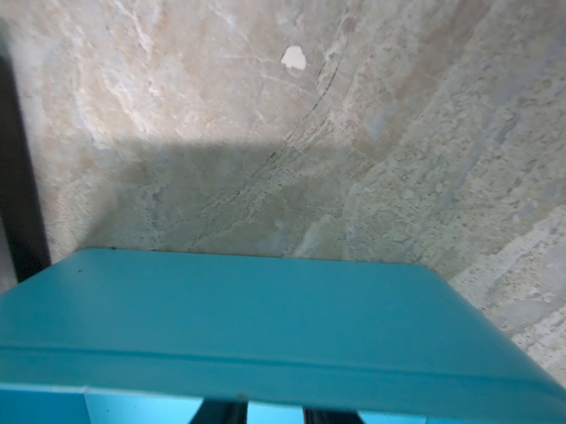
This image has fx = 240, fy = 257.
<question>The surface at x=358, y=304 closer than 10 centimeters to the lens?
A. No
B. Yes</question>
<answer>B. Yes</answer>
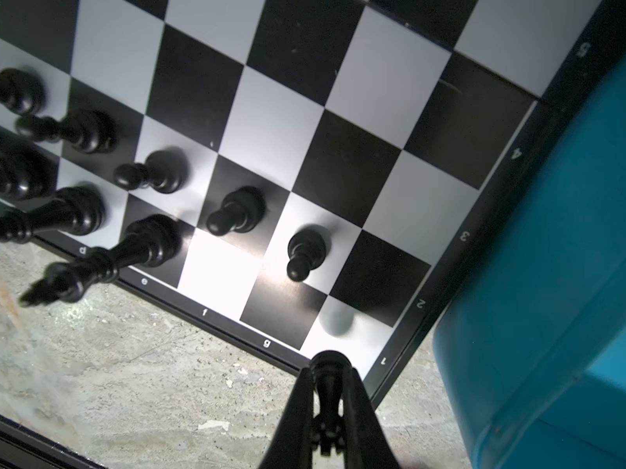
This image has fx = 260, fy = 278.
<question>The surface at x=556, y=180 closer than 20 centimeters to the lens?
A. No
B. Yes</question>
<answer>B. Yes</answer>
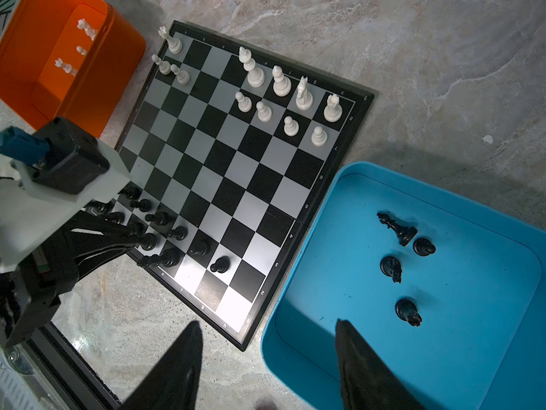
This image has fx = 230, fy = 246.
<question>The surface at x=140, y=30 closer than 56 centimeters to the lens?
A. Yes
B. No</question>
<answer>A. Yes</answer>
